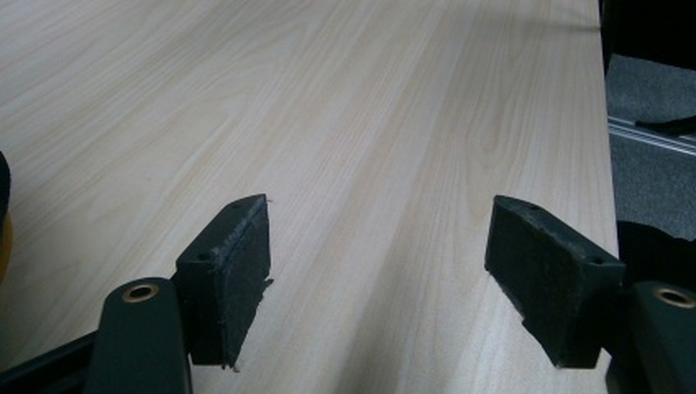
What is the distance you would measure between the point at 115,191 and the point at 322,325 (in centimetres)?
13.3

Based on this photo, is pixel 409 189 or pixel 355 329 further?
pixel 409 189

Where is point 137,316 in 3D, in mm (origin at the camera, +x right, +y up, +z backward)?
(-36, -20, -61)

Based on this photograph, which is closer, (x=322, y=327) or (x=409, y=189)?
(x=322, y=327)

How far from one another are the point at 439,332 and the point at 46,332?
162 mm

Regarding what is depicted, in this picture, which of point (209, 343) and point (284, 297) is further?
point (284, 297)

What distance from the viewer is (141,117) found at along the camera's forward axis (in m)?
0.225

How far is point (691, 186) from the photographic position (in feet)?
3.561

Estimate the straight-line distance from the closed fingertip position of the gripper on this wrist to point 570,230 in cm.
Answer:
5.3

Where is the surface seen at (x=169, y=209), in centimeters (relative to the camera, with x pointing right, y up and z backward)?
(-9.2, -0.6, -18.3)

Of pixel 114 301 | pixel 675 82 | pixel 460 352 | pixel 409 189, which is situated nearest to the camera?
pixel 114 301

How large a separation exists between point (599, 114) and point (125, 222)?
0.297 meters

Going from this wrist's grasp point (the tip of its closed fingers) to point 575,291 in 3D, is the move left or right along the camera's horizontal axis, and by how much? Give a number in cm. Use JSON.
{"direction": "right", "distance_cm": 3.5}

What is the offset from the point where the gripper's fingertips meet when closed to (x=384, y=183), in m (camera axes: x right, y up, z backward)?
(0.011, 0.015, -0.084)

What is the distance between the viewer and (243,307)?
8.1cm

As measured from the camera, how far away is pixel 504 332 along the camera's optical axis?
0.492ft

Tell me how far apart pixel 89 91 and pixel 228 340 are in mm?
246

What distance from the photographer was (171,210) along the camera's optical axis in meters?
0.183

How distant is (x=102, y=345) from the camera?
55 millimetres

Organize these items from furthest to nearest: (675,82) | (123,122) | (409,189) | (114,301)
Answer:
(675,82)
(123,122)
(409,189)
(114,301)

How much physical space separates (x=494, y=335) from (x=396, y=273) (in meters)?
0.048

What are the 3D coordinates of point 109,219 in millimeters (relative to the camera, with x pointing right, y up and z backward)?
(-121, -11, -179)

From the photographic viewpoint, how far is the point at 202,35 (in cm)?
28.4

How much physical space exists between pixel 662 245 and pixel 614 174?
1.062m

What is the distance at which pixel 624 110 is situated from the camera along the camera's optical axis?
1300 millimetres

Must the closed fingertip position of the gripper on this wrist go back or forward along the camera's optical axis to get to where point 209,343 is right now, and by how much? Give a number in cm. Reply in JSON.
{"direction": "back", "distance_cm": 4.2}

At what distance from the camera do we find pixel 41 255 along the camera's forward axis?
16.6 centimetres
